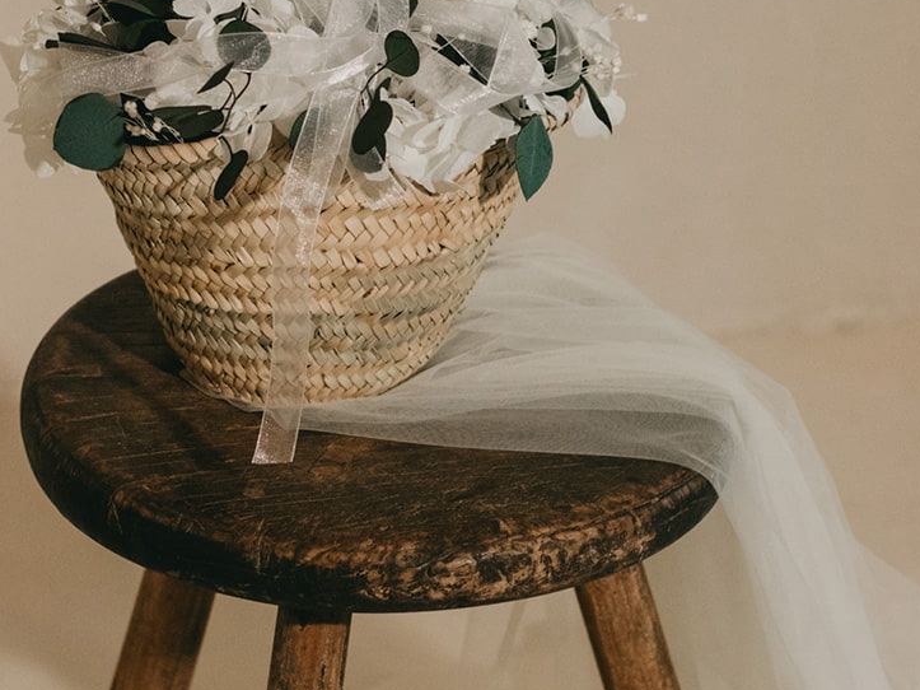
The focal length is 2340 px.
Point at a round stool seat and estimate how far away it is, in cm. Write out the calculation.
Location: (320, 498)
Edge pixels: (22, 422), (669, 541)
Apparent size = sqrt((669 - 22)^2 + (541 - 422)^2) = 658 px
Physical size ≈ 29.2 cm
Depth = focal length * physical size / apparent size = 2340 * 29.2 / 658 = 103.8 cm
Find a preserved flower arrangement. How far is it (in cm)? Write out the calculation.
Location: (312, 21)
Edge pixels: (4, 45), (613, 45)
Apparent size = 613 - 4 = 609 px
Physical size ≈ 26.9 cm
Depth = focal length * physical size / apparent size = 2340 * 26.9 / 609 = 103.4 cm
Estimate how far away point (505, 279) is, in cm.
126.6
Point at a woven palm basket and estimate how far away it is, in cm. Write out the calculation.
Location: (351, 269)
Edge pixels: (134, 256), (476, 278)
Apparent size = sqrt((476 - 134)^2 + (278 - 256)^2) = 343 px
Physical size ≈ 15.8 cm
Depth = focal length * physical size / apparent size = 2340 * 15.8 / 343 = 107.8 cm
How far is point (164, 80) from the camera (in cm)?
102.0
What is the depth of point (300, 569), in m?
0.988
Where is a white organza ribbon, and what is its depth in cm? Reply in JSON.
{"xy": [316, 161], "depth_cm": 102.0}
